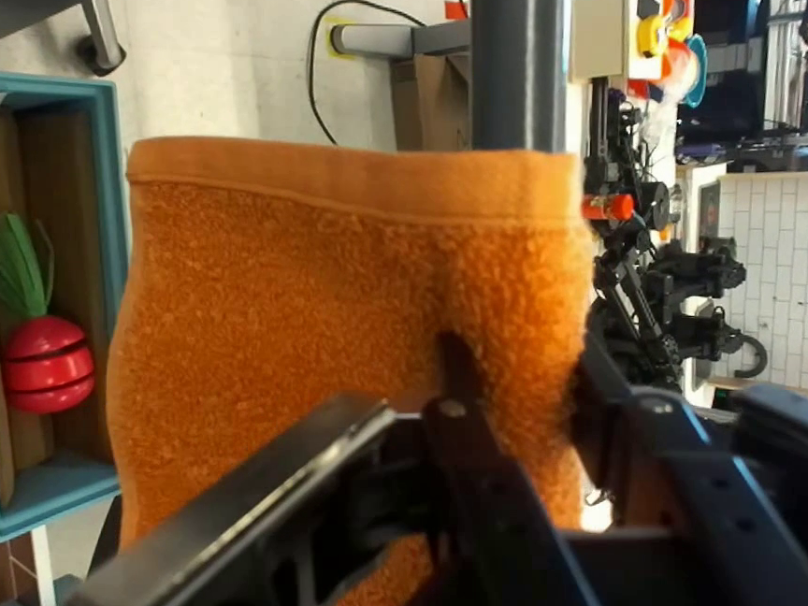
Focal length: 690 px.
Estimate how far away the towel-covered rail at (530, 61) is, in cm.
14.4
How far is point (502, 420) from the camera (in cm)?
14.9
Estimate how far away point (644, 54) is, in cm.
97.8
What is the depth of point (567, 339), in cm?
14.8
